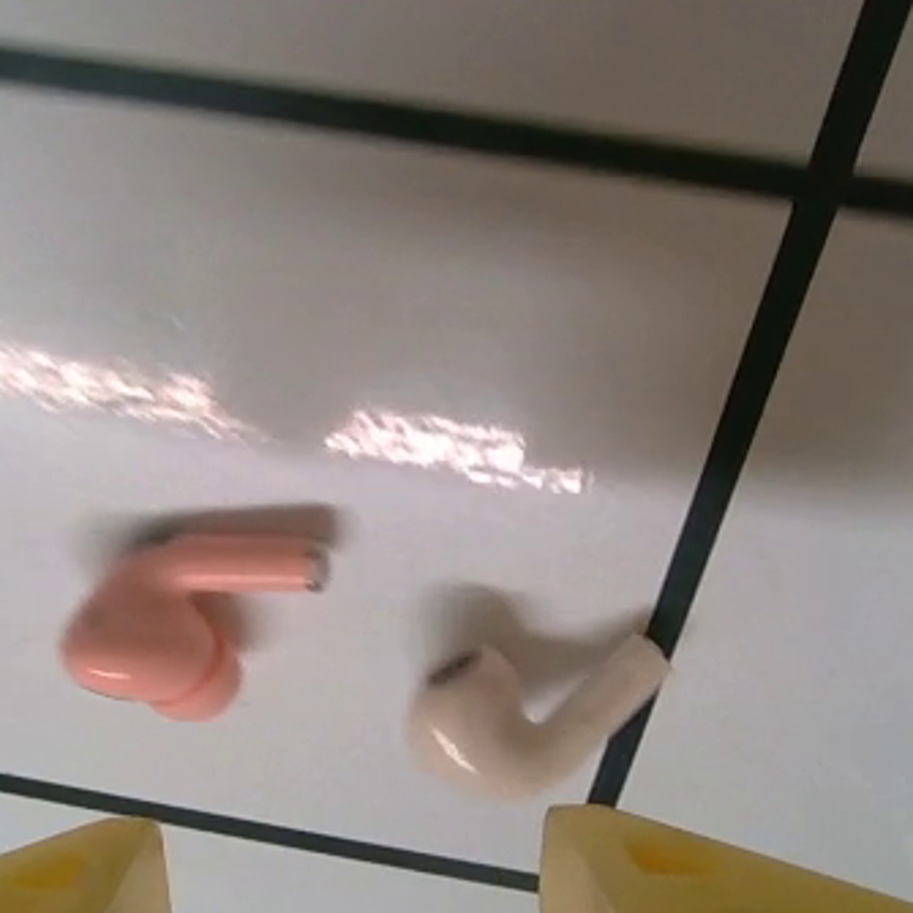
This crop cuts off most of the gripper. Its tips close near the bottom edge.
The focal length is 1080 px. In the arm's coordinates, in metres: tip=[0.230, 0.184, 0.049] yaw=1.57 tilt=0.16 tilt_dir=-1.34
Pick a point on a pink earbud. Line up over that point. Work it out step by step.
Pink earbud: pixel (170, 628)
Spot straight below the gripper: (396, 600)
Gap right in the image ≈ -0.025 m
Gap up in the image ≈ 0.001 m
Image right, in the arm's axes = (cos(yaw), sin(yaw)) = (cos(1.57), sin(1.57)) = (0.001, 1.000)
Image up, in the arm's axes = (-sin(yaw), cos(yaw)) = (-1.000, 0.001)
Move = gap right · image right + gap up · image up = -0.025 · (0.001, 1.000) + 0.001 · (-1.000, 0.001) = (-0.001, -0.025) m
New position = tip + move = (0.230, 0.184) + (-0.001, -0.025) = (0.229, 0.159) m
Distance to move = √((-0.001)² + (-0.025)²) = 0.025 m
Already lined up (within 0.02 m)? 0.025 ≥ 0.02, so no
